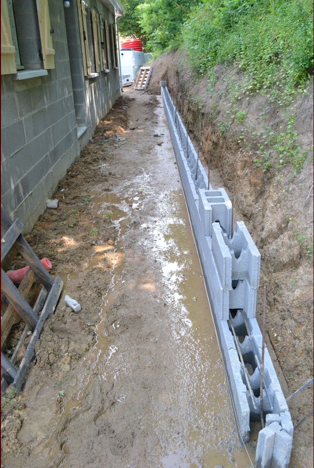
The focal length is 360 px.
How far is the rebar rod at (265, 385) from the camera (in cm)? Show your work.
Edges: (265, 354), (266, 410)
Physical span ≈ 40.3 cm
Span in the image = √((266 − 265)² + (410 − 354)²) = 56 px
Depth = focal length × physical span ÷ span in the image = 360 × 40.3 ÷ 56 = 259.1 cm
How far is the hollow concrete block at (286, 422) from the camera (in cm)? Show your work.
Edges: (285, 411), (292, 437)
Physical span ≈ 16.8 cm
Span in the image = √((292 − 285)² + (437 − 411)²) = 27 px
Depth = focal length × physical span ÷ span in the image = 360 × 16.8 ÷ 27 = 224.0 cm
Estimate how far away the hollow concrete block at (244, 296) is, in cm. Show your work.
Edges: (247, 280), (247, 317)
Physical span ≈ 33.0 cm
Span in the image = 317 − 280 = 37 px
Depth = focal length × physical span ÷ span in the image = 360 × 33.0 ÷ 37 = 321.1 cm
